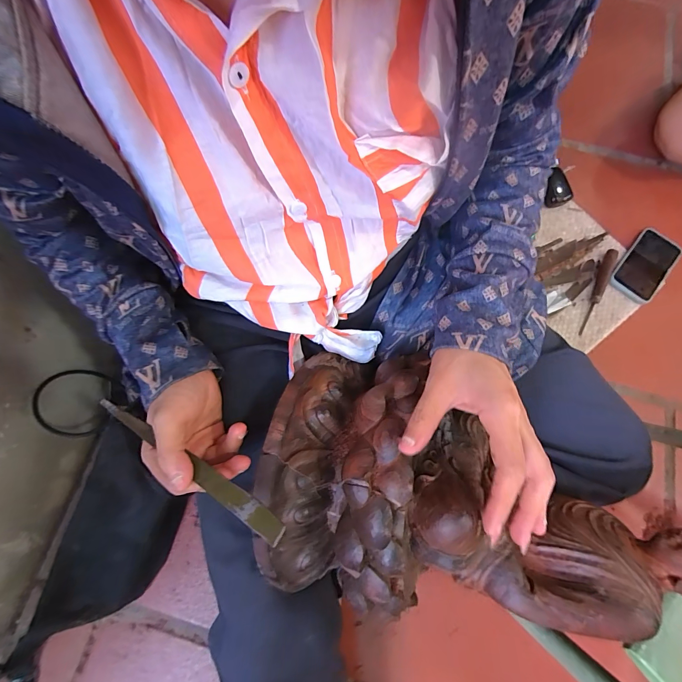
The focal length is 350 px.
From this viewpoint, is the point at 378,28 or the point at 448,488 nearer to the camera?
the point at 378,28

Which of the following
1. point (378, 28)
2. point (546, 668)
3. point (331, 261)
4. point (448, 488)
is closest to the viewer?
point (378, 28)

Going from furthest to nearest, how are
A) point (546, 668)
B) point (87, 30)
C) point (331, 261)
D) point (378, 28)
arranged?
point (546, 668)
point (331, 261)
point (378, 28)
point (87, 30)

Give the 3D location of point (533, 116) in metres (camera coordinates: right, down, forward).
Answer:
(0.148, -0.173, 0.262)

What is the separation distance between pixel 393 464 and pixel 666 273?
709 millimetres

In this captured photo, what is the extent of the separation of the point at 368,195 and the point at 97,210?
184mm

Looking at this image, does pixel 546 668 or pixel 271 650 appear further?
pixel 546 668

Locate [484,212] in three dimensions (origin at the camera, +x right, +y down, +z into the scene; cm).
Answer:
(13.1, -11.7, 31.3)

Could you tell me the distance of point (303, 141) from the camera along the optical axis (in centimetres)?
21.5

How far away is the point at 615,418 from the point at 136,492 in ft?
1.974

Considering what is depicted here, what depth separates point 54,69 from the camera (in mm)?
160

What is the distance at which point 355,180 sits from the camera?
0.763ft

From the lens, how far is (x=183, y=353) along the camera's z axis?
12.41 inches

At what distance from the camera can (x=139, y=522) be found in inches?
19.18

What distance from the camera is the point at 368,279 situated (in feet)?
1.056

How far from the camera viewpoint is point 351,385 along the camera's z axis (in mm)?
356

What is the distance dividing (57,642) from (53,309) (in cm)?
44.6

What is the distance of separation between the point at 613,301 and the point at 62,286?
0.808 m

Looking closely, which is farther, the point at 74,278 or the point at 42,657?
the point at 42,657

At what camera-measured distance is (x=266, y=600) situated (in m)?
0.317

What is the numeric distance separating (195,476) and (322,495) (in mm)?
105

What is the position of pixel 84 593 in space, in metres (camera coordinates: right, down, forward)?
(-0.320, 0.316, 0.450)

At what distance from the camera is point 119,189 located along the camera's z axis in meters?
0.199
